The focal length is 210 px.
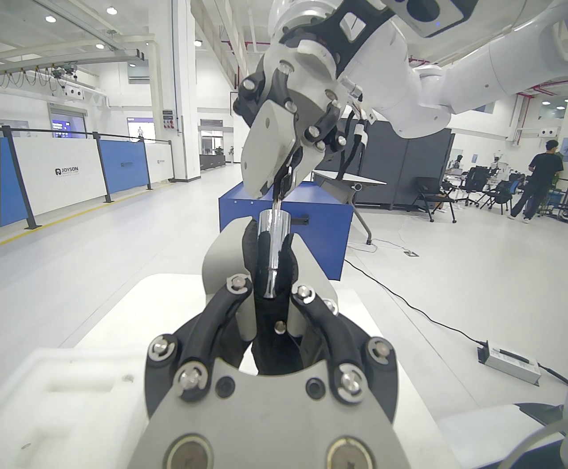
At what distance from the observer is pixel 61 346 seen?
3.345 feet

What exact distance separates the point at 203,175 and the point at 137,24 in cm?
384.1

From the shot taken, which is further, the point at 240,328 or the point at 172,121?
the point at 172,121

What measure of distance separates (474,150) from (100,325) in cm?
812.2

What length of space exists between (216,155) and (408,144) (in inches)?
222.80

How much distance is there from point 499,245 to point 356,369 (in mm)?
4044

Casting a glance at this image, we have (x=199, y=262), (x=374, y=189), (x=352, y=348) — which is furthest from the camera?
(x=374, y=189)

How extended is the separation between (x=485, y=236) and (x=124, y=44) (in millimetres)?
8073

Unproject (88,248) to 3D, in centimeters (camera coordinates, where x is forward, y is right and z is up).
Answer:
(205.7, -183.9, -10.1)

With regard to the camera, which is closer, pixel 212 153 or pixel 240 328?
pixel 240 328

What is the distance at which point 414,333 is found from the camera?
1265 millimetres

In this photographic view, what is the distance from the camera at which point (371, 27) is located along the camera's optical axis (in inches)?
6.03

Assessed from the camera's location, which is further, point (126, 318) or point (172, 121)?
point (172, 121)

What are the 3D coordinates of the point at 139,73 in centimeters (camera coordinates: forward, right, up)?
(505.6, -334.5, 415.8)

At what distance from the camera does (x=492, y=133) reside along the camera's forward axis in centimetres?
532.2

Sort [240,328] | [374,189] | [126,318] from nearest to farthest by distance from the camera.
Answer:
[240,328] → [126,318] → [374,189]

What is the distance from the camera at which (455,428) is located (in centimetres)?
48.1

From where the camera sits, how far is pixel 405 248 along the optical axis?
2.503 m

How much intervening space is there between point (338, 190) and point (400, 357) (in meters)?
1.913

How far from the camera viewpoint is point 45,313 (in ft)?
3.981

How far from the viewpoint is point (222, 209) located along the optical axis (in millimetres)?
637

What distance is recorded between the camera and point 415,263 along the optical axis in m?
2.149

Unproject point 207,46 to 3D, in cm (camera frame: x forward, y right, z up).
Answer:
(572.0, -181.9, 543.7)
